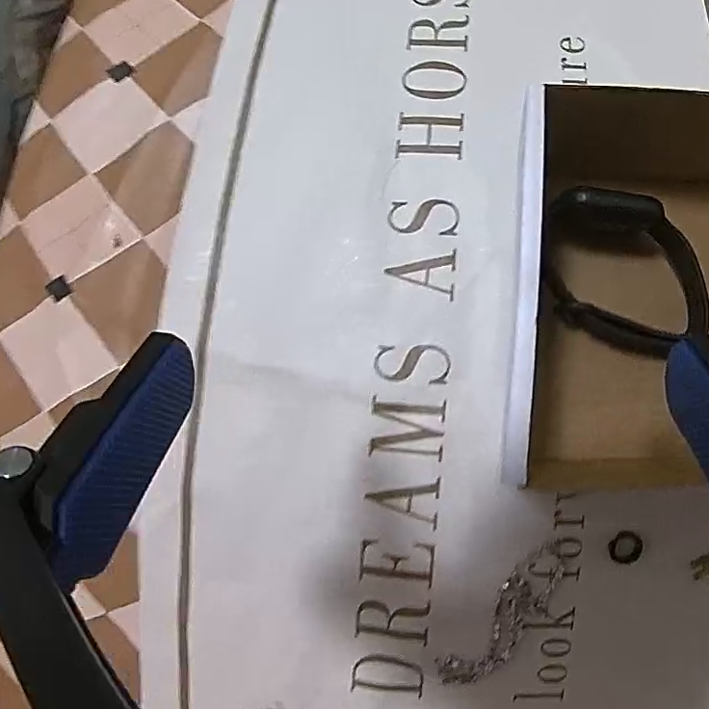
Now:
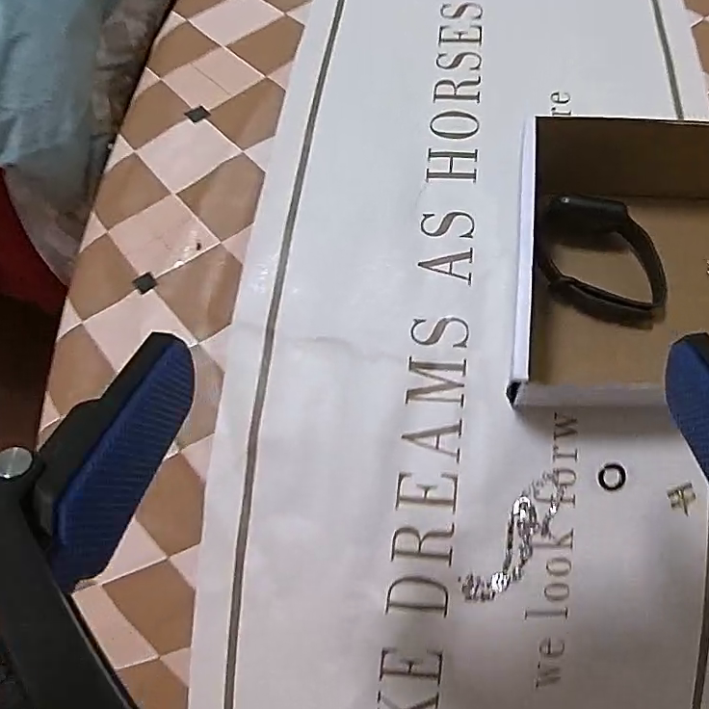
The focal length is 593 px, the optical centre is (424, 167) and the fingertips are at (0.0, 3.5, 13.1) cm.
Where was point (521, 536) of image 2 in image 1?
[511, 615]
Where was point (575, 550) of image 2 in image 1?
[576, 629]
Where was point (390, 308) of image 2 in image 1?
[349, 329]
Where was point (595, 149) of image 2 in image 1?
[618, 122]
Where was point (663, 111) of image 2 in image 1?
[704, 70]
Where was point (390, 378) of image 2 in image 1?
[349, 421]
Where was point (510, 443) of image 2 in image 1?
[501, 507]
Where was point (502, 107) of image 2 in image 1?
[496, 58]
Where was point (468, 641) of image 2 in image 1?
out of view
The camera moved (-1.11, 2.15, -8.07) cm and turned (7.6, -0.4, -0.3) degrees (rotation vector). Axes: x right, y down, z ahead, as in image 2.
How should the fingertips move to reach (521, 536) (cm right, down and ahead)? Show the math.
In image 1: (511, 615)
Lens distortion: too large to triangulate
Depth by eye ≈ 23.1 cm
Right of the camera ≈ 4.4 cm
Down from the camera ≈ 16.9 cm
From the fingertips = (right, down, depth) - fingertips = (4.4, 16.9, 23.1) - (0.0, 3.5, 13.1) = (4.4, 13.4, 10.0) cm
Between the fingers? no
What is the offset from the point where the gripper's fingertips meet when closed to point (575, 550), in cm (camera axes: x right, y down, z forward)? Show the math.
In image 1: (576, 629)
Lens distortion: too large to triangulate
Depth by eye ≈ 22.5 cm
Right of the camera ≈ 6.9 cm
Down from the camera ≈ 17.6 cm
From the fingertips = (right, down, depth) - fingertips = (6.9, 17.6, 22.5) - (0.0, 3.5, 13.1) = (6.9, 14.1, 9.4) cm
Between the fingers? no
